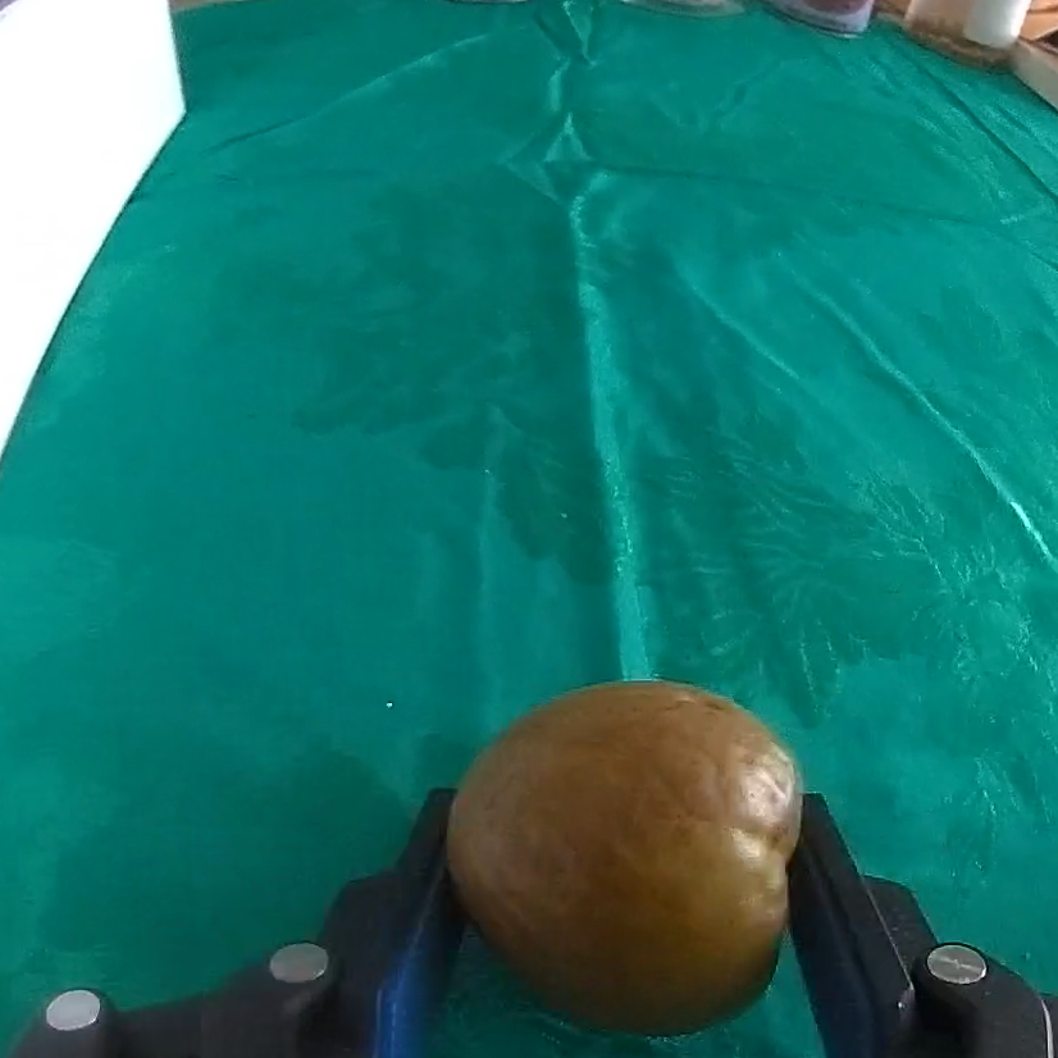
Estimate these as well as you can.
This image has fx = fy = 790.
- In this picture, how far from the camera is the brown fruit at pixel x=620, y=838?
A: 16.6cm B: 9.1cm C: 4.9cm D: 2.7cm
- B
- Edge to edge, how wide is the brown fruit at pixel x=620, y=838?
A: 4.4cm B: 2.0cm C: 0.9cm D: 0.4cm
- A
